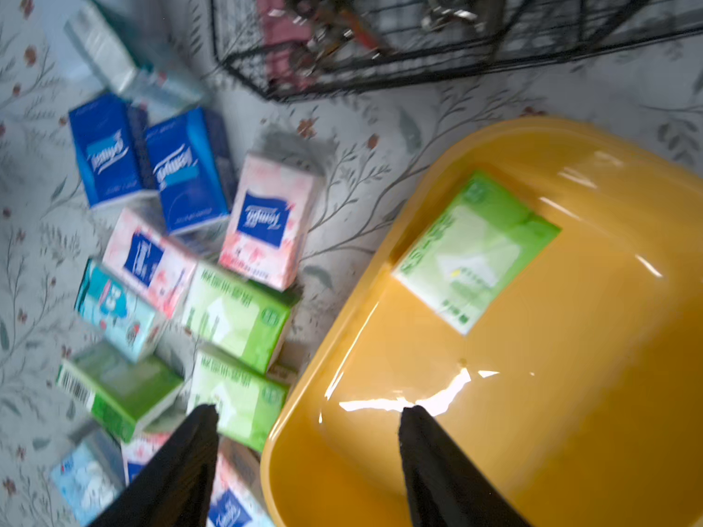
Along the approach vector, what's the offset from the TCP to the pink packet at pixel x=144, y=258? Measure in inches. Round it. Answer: 6 inches.
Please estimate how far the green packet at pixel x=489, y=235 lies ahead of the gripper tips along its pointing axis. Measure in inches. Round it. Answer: 3 inches.
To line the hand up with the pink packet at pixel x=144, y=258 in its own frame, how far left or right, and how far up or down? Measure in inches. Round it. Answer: Left 5 inches; down 1 inch.
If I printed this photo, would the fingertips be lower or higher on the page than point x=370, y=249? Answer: In the photo, the fingertips appear lower than point x=370, y=249.
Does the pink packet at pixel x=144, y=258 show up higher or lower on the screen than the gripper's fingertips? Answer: The pink packet at pixel x=144, y=258 is higher in the image.
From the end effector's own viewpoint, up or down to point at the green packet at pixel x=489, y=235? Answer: Up.
